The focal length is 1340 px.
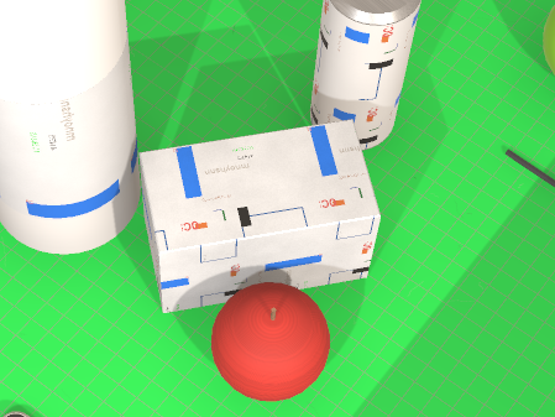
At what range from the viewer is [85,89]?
656 mm

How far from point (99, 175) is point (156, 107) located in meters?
0.124

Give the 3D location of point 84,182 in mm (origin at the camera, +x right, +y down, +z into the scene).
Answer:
(-104, -14, 724)

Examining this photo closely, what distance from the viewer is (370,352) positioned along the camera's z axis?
764mm

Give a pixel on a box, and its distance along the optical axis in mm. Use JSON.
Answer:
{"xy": [258, 213], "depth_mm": 720}

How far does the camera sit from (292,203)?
72.4 cm

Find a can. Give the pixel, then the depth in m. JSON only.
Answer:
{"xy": [365, 41], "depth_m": 0.730}

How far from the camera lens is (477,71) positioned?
866 millimetres

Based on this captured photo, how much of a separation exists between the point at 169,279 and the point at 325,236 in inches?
3.47

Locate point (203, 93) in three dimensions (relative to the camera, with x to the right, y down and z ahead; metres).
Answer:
(-0.047, -0.072, 0.847)

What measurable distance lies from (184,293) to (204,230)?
0.056m

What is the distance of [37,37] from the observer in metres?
0.608

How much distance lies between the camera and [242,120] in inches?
33.00

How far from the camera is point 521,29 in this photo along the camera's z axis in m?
0.884

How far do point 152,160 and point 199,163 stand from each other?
0.026 meters

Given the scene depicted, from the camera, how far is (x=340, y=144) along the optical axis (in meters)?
0.744
